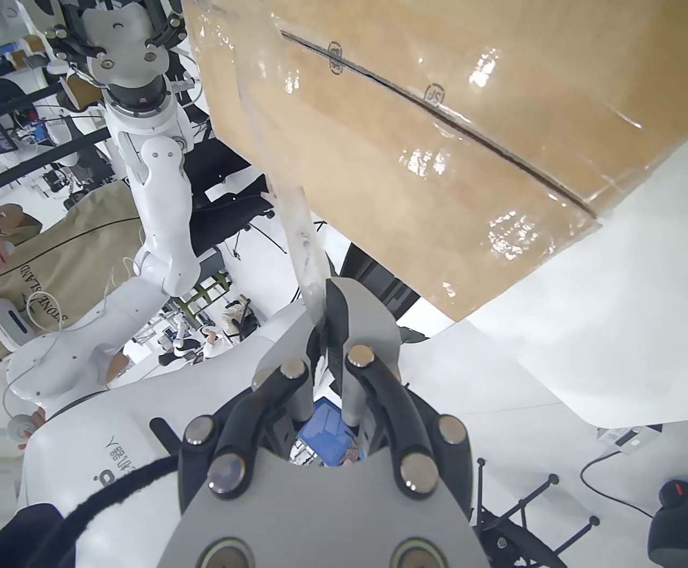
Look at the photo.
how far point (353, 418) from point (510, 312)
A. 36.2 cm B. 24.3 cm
A
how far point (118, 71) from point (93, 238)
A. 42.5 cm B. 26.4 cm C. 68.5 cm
C
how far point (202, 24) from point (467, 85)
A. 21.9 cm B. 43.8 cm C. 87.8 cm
A
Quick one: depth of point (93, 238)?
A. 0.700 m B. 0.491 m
A
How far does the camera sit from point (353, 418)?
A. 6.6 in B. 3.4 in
B
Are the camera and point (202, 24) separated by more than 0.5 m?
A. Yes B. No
B
